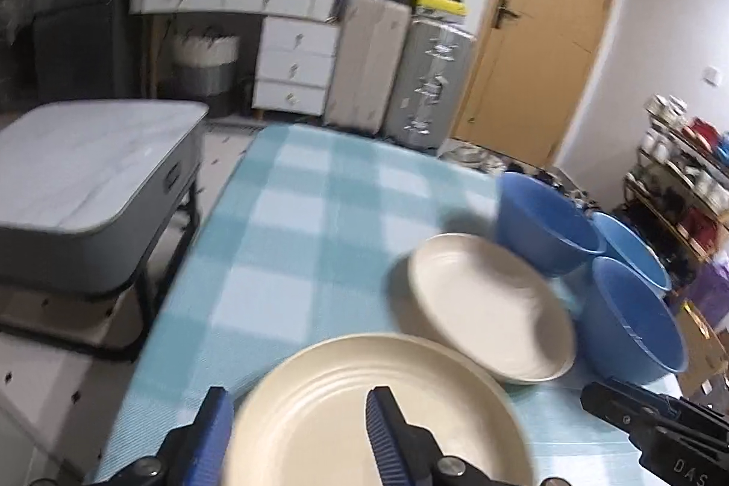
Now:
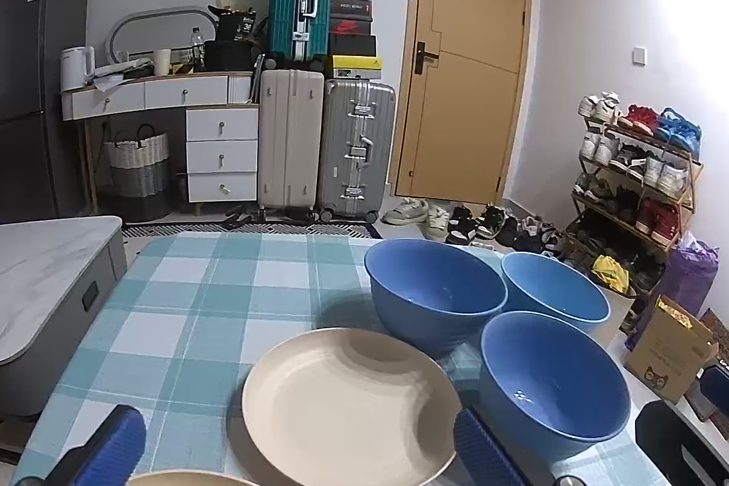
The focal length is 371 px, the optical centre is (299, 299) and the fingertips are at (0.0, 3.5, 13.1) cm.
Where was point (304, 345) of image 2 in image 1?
[447, 244]
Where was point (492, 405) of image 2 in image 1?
[594, 331]
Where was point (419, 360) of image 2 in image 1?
[533, 280]
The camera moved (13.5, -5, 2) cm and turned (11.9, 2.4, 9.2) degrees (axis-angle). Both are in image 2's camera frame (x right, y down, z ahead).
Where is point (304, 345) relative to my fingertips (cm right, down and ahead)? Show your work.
Match in image 1: (447, 244)
Lens distortion: too large to triangulate
Depth by eye ~ 37.3 cm
Right of the camera = (x - centre x) * depth / focal length = (304 - 299) * 37.3 / 371 = 0.5 cm
Down from the camera = (y - centre y) * depth / focal length = (345 - 299) * 37.3 / 371 = 4.6 cm
From the fingertips = (right, down, depth) - fingertips = (0.5, 4.6, 37.3) - (0.0, 3.5, 13.1) = (0.5, 1.1, 24.2) cm
Between the fingers? no
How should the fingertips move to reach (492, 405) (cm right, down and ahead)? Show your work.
Match in image 1: (594, 331)
Lens distortion: too large to triangulate
Depth by eye ~ 26.1 cm
Right of the camera ~ 15.6 cm
Down from the camera ~ 8.5 cm
From the fingertips = (right, down, depth) - fingertips = (15.6, 8.5, 26.1) - (0.0, 3.5, 13.1) = (15.6, 5.0, 13.0) cm
Between the fingers? no
